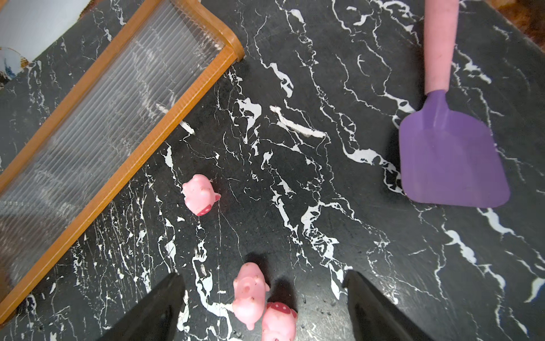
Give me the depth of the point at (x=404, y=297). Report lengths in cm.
17.3 centimeters
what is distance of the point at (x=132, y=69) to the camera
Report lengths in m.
0.297 meters
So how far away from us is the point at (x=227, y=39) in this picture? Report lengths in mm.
219 millimeters
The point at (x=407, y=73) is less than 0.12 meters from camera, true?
No
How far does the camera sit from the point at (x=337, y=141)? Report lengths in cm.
21.0 centimeters
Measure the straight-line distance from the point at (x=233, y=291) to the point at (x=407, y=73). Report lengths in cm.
29.1 centimeters
